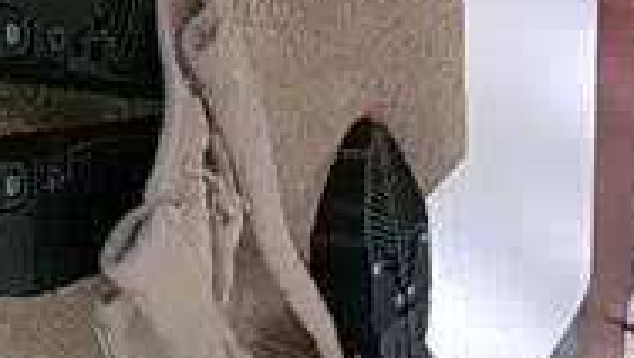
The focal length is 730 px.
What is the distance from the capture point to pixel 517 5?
428 mm

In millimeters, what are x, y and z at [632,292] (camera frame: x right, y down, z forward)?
(2292, 833, 5135)

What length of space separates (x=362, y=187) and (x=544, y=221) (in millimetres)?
370

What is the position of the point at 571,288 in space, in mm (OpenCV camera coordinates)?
(265, 115, 745)

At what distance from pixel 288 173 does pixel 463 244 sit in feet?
0.87

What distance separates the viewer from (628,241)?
4.45 metres

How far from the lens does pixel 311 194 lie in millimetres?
286

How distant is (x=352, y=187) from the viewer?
285 millimetres

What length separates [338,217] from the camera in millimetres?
287

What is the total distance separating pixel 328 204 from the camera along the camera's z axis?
0.29 m

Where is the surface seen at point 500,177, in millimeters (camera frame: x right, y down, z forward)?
(130, -1, 508)

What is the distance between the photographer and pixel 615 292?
15.340ft

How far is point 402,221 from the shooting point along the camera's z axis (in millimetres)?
306

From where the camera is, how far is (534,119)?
0.52 meters
